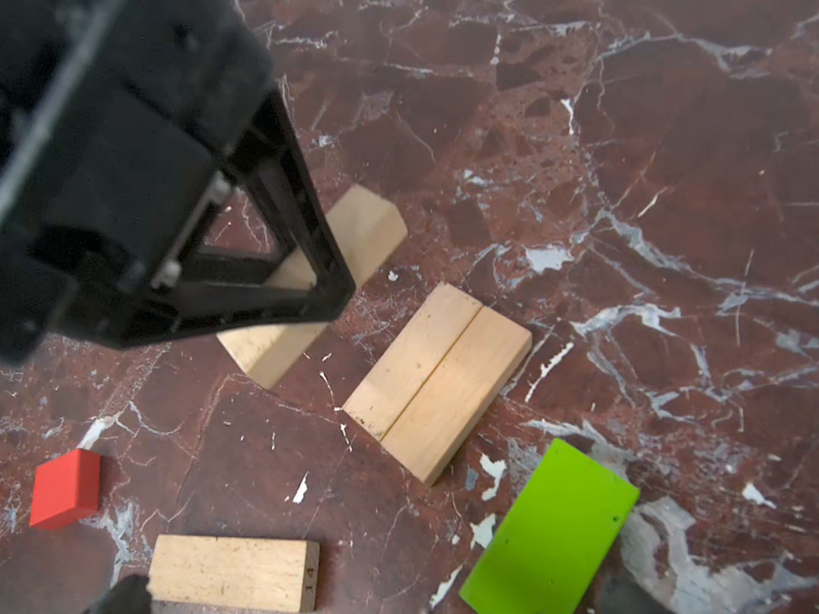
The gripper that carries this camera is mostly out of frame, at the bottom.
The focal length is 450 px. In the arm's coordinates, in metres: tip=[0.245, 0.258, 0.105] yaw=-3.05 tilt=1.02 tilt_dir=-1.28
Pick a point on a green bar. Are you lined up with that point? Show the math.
Green bar: pixel (530, 576)
Spot straight below the gripper: (442, 604)
Gap right in the image ≈ 0.034 m
Gap up in the image ≈ 0.007 m
Image right, in the arm's axes = (cos(yaw), sin(yaw)) = (cos(-3.05), sin(-3.05)) = (-0.996, -0.091)
Image up, in the arm's axes = (-sin(yaw), cos(yaw)) = (0.091, -0.996)
Move = gap right · image right + gap up · image up = 0.034 · (-0.996, -0.091) + 0.007 · (0.091, -0.996) = (-0.033, -0.010) m
Goal = tip + move = (0.245, 0.258) + (-0.033, -0.010) = (0.212, 0.248) m
Length of the move = √((-0.033)² + (-0.010)²) = 0.034 m
Lined up (within 0.02 m)? 0.034 ≥ 0.02, so no
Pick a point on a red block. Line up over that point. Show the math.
Red block: pixel (63, 498)
Spot straight below the gripper: (442, 604)
Gap right in the image ≈ -0.188 m
Gap up in the image ≈ 0.047 m
Image right, in the arm's axes = (cos(yaw), sin(yaw)) = (cos(-3.05), sin(-3.05)) = (-0.996, -0.091)
Image up, in the arm's axes = (-sin(yaw), cos(yaw)) = (0.091, -0.996)
Move = gap right · image right + gap up · image up = -0.188 · (-0.996, -0.091) + 0.047 · (0.091, -0.996) = (0.192, -0.030) m
Goal = tip + move = (0.245, 0.258) + (0.192, -0.030) = (0.437, 0.228) m
Length of the move = √(0.192² + (-0.030)²) = 0.194 m
Already lined up (within 0.02 m)? 0.194 ≥ 0.02, so no
